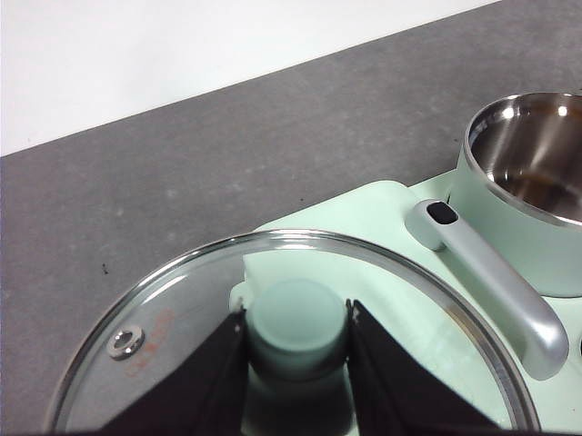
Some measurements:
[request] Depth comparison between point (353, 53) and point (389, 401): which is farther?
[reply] point (353, 53)
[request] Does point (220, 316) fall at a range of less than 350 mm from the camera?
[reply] Yes.
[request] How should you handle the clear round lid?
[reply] Hold it firmly by its knob, keep it level and set it down gently so the rim doesn't knock against anything.
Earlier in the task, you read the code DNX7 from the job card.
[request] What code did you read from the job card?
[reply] DNX7
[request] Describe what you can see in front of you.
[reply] A round clear lid with a green knob and a metal rim is in the foreground, with dark gripper fingers at the knob. Behind it are a pale green flat-topped object, a grey handle and a pale green pot with a shiny metal inside. They rest on a dark grey surface, with a plain white area beyond it.
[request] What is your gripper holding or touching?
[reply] The green knob of the clear lid
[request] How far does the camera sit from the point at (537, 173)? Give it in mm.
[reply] 389
